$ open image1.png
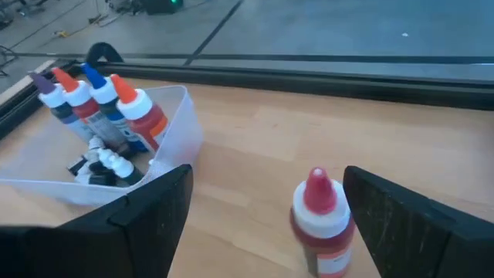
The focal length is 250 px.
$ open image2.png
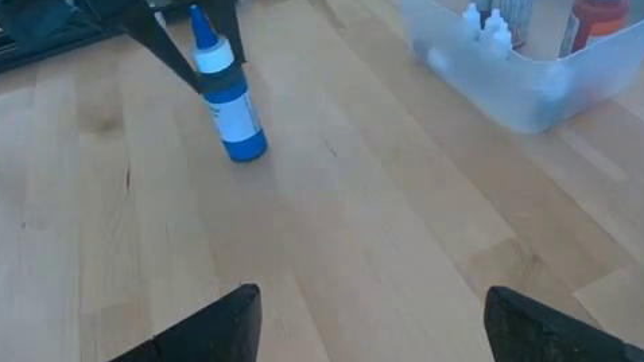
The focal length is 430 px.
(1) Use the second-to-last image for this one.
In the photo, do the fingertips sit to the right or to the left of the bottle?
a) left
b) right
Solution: b
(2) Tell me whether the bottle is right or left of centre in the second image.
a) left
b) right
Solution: a
